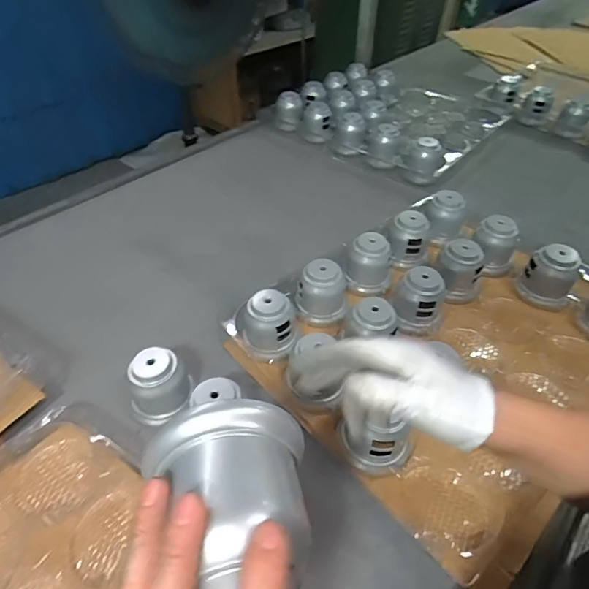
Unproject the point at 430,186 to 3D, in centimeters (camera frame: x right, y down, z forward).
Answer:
(33.2, -26.2, 100.3)

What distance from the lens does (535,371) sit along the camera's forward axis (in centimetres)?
61.1

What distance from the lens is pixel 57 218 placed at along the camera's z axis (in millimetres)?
843

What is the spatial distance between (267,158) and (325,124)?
18.9 cm

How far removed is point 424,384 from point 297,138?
102.1 centimetres

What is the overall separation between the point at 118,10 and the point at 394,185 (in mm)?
897

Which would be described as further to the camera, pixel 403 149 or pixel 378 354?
pixel 403 149

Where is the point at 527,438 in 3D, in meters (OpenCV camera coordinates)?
(0.162, 0.100, 0.286)

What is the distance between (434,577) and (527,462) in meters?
0.215

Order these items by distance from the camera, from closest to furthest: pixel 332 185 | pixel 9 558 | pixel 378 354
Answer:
pixel 378 354, pixel 9 558, pixel 332 185

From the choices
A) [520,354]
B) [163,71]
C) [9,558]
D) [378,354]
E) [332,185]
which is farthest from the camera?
[163,71]

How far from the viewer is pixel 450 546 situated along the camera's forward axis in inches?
17.23

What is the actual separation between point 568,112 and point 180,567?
151.6 centimetres

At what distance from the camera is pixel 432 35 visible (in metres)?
2.127

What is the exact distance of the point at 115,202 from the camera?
880 mm

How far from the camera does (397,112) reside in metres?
1.321

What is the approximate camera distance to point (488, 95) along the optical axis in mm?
1315

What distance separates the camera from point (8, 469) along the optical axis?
19.23 inches

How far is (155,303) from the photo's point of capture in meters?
0.802

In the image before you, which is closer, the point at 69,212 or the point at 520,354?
the point at 520,354

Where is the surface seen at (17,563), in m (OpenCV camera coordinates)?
(-0.287, 0.278, 0.427)

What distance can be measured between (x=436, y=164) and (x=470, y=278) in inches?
16.74

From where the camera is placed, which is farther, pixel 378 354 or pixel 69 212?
pixel 69 212
